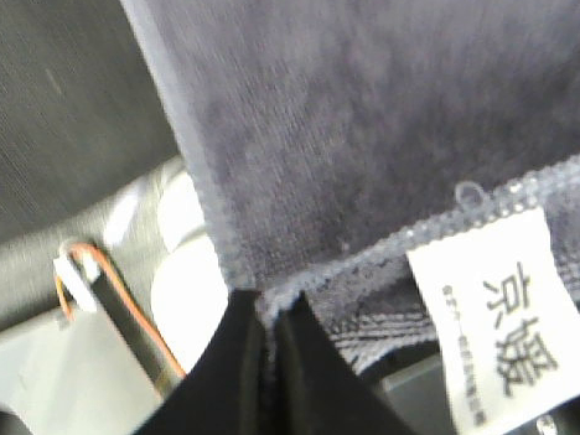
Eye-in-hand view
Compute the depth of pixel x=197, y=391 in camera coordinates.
8.3 cm
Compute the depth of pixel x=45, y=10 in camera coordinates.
23.1 cm
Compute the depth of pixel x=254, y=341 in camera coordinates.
9.7 cm
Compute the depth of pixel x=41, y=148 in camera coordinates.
25.4 cm
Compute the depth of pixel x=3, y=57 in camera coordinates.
23.6 cm
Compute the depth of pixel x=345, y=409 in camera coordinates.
7.9 cm
